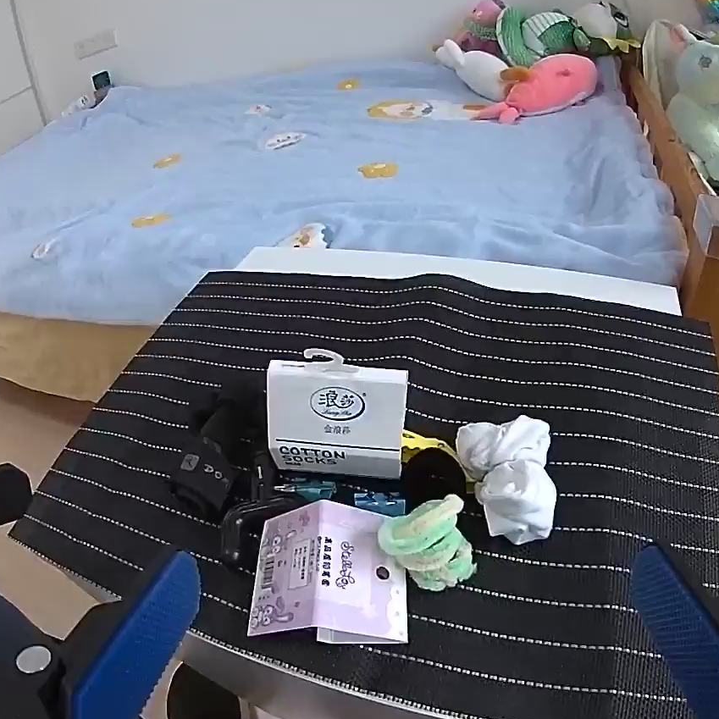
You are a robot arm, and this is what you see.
Operator: I'm curious how wide the package at [334, 417] is. Use a full sentence.
Robot: For the package at [334, 417], the width is 0.065 m.
Operator: Which one is deeper in the image, the package at [334, 417] or the blue cover at [104, 215]? Use a full sentence.
Robot: Comparing the blue cover at [104, 215] with the package at [334, 417], the object at greater depth is the blue cover.
